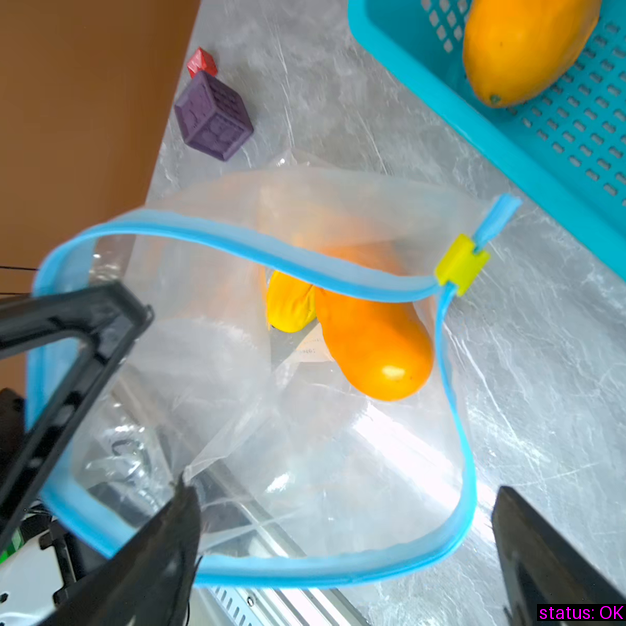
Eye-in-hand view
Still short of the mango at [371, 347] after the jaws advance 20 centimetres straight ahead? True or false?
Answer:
False.
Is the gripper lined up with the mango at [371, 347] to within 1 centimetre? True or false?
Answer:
False.
